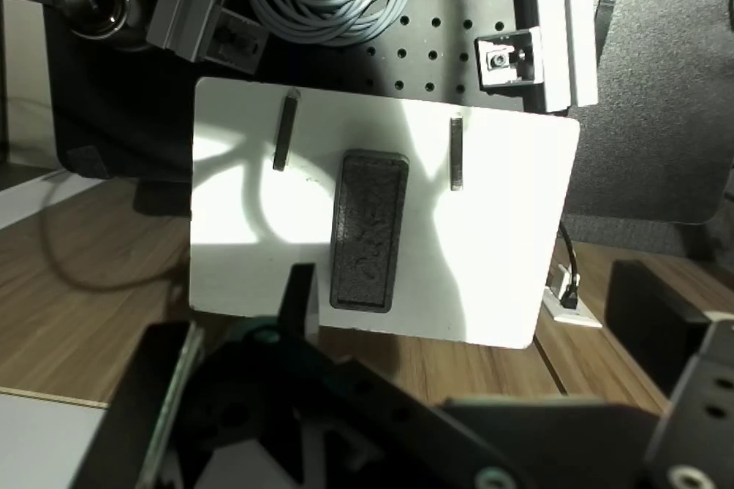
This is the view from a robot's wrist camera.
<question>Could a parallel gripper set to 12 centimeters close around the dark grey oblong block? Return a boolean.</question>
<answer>True</answer>
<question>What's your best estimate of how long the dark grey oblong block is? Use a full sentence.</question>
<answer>Tip to tip, the dark grey oblong block measures about 13.1 centimeters.</answer>
